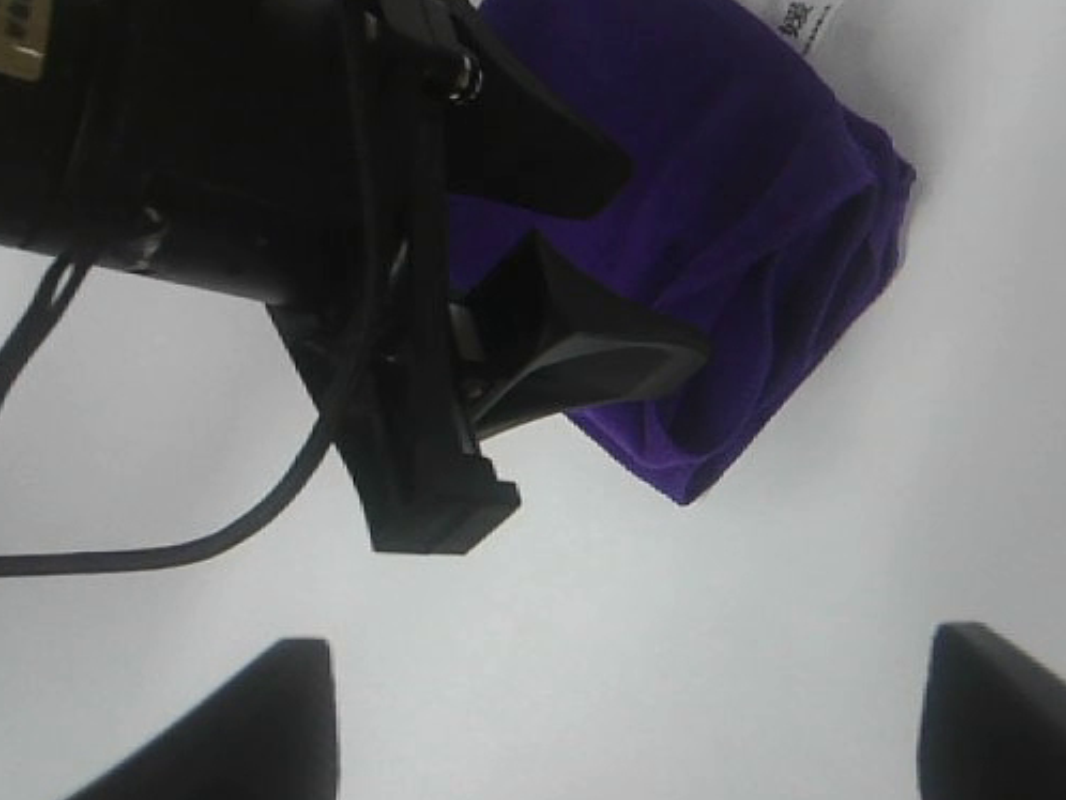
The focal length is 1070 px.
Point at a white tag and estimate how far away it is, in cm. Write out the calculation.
Position in the image: (803, 20)
Opposite edges: (777, 6), (830, 30)
Apparent size = sqrt((830 - 777)^2 + (30 - 6)^2) = 58 px
Real size: about 1.9 cm
Depth = focal length * real size / apparent size = 1070 * 1.9 / 58 = 35.1 cm
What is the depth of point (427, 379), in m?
0.189
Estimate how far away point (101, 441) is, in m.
0.410
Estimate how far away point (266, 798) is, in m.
0.099
